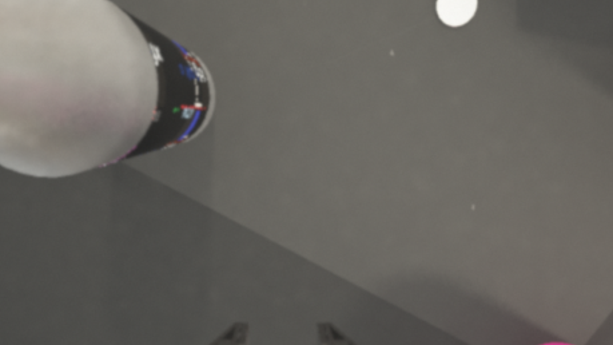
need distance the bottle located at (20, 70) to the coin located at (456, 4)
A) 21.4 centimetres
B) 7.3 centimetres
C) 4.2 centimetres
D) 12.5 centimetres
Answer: A
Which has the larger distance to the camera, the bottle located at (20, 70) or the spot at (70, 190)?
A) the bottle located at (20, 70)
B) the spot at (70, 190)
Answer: B
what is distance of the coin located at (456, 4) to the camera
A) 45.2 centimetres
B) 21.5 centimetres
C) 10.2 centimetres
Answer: B
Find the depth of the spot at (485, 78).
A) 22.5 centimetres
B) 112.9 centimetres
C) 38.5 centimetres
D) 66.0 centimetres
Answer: A
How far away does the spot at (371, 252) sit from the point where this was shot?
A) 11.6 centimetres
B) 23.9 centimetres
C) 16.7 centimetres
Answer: B
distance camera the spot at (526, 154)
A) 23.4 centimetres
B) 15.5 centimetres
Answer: A
